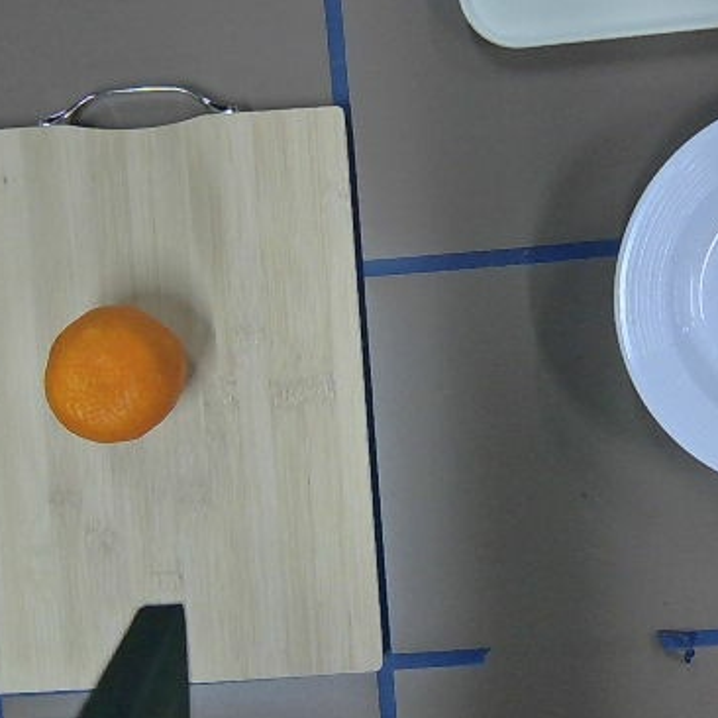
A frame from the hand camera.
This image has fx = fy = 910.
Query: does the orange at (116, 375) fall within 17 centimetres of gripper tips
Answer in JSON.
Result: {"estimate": false}
